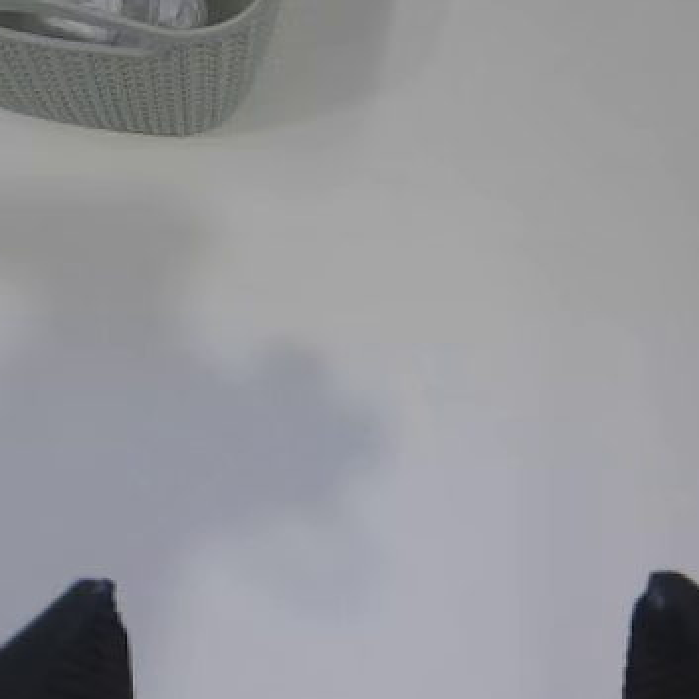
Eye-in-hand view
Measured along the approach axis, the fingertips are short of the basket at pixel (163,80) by 288 mm.
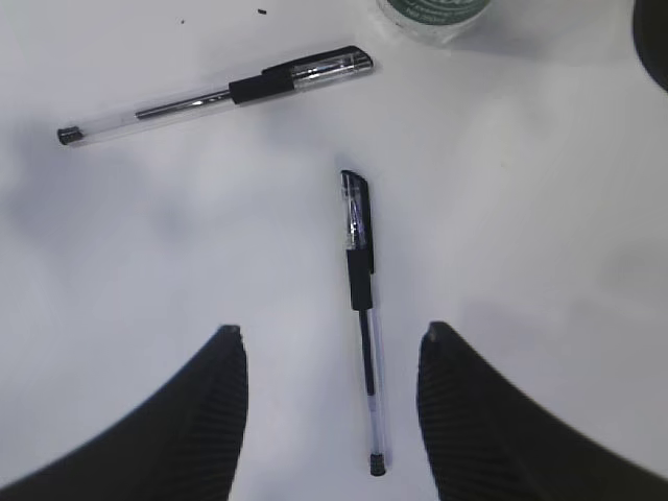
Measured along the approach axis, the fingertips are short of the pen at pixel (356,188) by 136 mm.
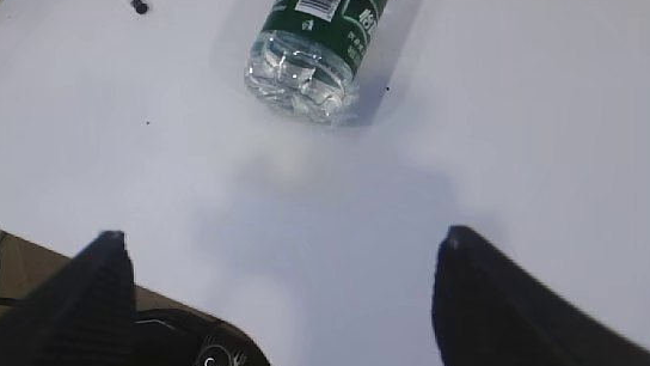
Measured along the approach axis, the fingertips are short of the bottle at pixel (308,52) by 199 mm.
